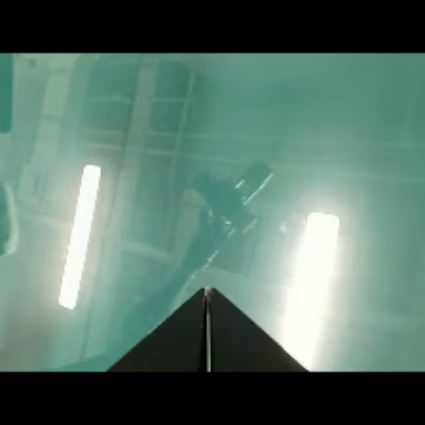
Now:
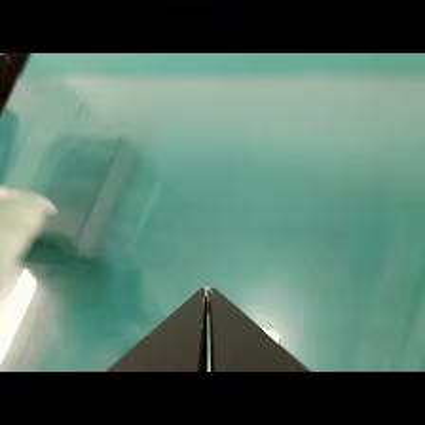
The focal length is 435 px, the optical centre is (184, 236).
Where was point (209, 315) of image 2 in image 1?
on the gripper
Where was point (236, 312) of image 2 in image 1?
on the gripper
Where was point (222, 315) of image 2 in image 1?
on the gripper
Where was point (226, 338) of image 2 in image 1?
on the gripper
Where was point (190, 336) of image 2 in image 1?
on the gripper
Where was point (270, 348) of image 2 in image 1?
on the gripper
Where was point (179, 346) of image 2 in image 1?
on the gripper
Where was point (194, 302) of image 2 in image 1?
on the gripper
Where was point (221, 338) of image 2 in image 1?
on the gripper
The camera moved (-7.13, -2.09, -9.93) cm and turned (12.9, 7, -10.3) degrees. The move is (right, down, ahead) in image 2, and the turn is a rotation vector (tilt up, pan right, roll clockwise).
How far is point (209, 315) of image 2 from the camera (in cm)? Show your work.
Same point in image 1: it moves with the camera, so can't triangulate
Estimated depth ~ 14.3 cm
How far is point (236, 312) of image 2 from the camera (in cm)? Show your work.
Same point in image 1: it moves with the camera, so can't triangulate
Estimated depth ~ 14.1 cm
